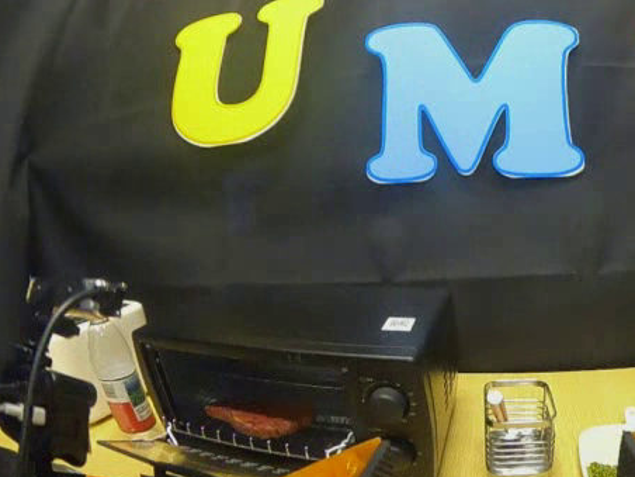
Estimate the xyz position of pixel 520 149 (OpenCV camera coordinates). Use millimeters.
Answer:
(295, -155, 616)

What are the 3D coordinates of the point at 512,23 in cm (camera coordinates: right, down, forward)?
(27.6, -40.1, 60.6)

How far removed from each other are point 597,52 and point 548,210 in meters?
0.31

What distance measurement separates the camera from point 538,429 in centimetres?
37.6

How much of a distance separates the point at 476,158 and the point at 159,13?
0.81 metres

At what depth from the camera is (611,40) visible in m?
0.55

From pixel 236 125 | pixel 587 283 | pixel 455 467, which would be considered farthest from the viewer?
pixel 236 125

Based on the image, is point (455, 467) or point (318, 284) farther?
point (318, 284)

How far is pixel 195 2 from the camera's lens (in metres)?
0.83

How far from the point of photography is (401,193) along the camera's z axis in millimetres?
697

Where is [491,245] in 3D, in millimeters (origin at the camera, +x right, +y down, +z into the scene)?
(261, 12, 647)

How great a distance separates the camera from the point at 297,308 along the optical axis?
1.737ft

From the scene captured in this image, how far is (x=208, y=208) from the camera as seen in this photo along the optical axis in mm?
841

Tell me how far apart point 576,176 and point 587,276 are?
0.18 metres

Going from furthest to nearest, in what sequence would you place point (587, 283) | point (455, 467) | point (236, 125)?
point (236, 125) → point (587, 283) → point (455, 467)

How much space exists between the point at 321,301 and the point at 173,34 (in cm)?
73.1

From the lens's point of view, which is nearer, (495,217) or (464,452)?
(464,452)

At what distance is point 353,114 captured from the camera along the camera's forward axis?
0.72 meters

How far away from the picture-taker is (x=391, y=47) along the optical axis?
682 millimetres

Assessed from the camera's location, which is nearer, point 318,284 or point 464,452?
point 464,452

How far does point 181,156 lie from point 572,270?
0.74m

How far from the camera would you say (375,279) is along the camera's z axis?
72.5 cm

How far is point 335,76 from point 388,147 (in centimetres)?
17.3
